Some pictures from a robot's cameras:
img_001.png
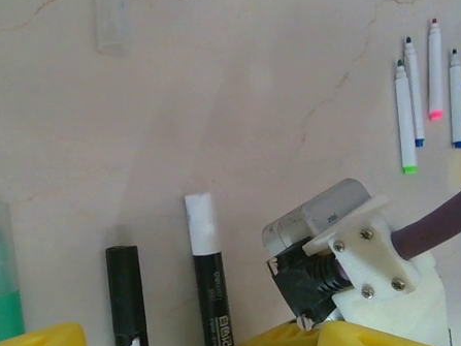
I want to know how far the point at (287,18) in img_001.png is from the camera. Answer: About 269 mm.
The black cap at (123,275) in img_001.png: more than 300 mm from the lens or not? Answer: No.
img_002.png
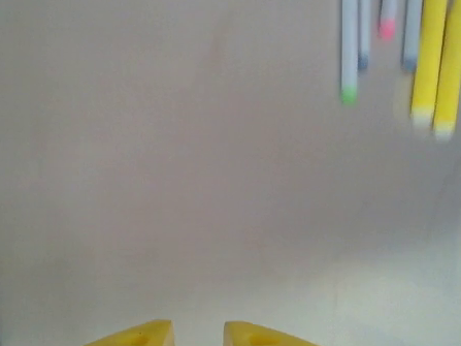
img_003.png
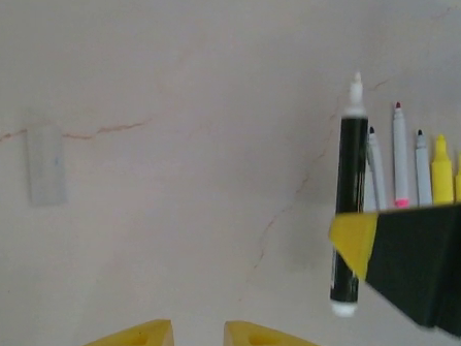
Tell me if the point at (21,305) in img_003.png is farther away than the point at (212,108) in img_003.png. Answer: No.
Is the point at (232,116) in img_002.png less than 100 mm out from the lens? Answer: No.
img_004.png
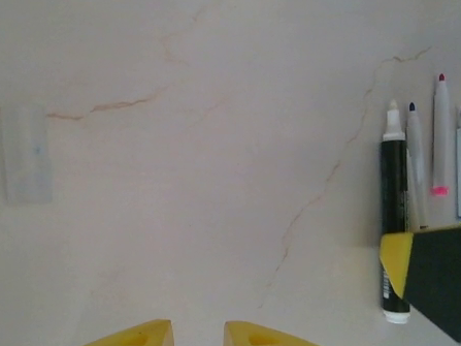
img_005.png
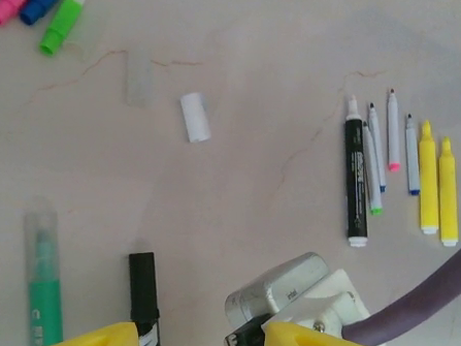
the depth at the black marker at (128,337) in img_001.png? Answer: About 173 mm.
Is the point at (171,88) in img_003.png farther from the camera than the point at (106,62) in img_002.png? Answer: Yes.
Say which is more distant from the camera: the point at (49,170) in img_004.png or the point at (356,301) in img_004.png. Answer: The point at (356,301) in img_004.png.
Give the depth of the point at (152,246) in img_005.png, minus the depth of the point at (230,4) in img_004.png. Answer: 39 mm.
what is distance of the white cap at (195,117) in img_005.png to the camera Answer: About 270 mm.
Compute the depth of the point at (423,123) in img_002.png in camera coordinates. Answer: About 341 mm.
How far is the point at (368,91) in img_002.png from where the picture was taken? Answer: About 290 mm.
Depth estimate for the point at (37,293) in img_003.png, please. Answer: About 174 mm.
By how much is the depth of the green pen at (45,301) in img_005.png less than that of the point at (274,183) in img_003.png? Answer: 74 mm.
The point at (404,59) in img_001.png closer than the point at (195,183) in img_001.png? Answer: No.
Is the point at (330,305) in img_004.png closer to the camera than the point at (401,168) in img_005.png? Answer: Yes.
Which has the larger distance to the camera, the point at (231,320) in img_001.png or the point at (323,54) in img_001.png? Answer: The point at (323,54) in img_001.png.
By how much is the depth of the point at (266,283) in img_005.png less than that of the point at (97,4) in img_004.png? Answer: 34 mm.
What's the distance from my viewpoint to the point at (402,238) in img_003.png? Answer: About 196 mm.
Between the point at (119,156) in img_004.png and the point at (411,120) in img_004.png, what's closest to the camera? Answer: The point at (119,156) in img_004.png.
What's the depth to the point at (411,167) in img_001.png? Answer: About 317 mm.
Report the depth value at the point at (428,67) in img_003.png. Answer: About 397 mm.
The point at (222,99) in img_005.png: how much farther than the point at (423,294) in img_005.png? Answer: About 163 mm.
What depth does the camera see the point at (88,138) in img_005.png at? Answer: About 233 mm.
